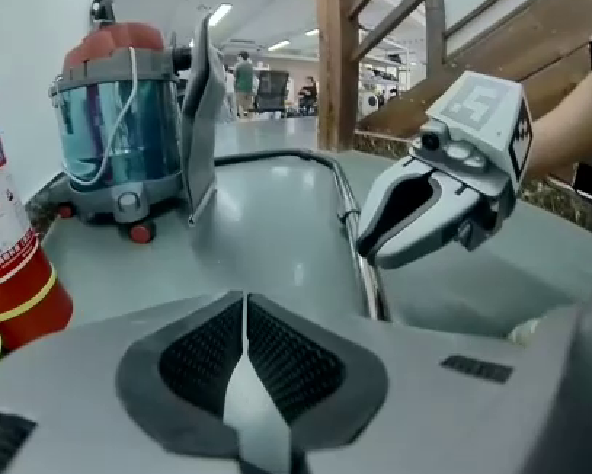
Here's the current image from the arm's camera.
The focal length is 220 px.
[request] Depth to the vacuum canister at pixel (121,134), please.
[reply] 31 cm
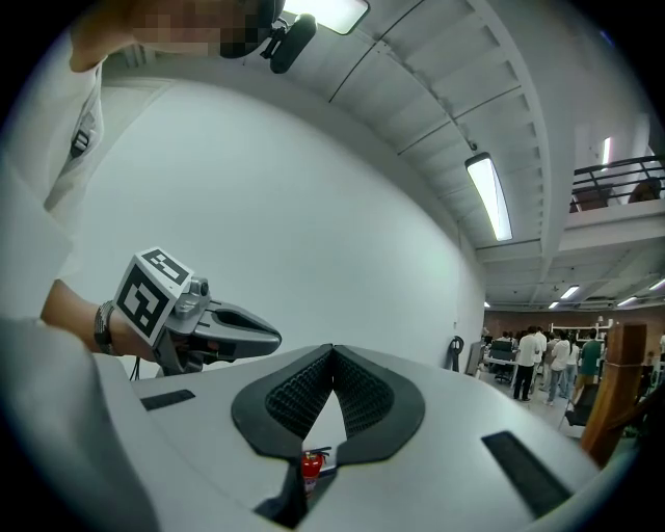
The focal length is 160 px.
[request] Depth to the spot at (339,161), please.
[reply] 80 cm
